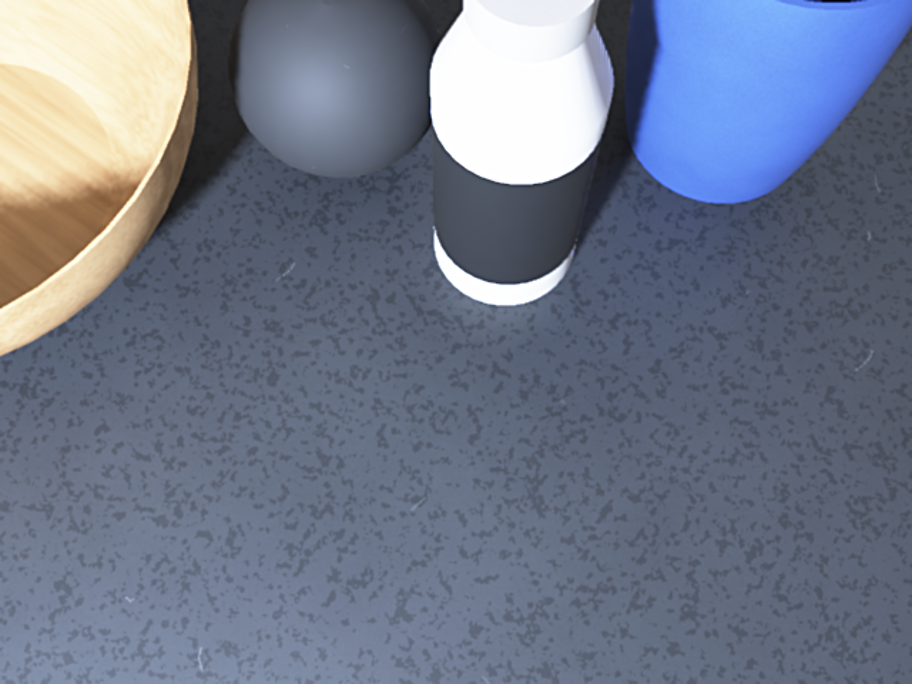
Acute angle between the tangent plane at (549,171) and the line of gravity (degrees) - 0 degrees
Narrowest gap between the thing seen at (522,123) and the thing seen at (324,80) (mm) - 11 millimetres
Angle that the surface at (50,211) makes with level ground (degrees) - 0 degrees
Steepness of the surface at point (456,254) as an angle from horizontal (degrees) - 90 degrees
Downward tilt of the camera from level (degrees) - 69 degrees
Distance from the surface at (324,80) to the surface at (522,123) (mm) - 78 millimetres
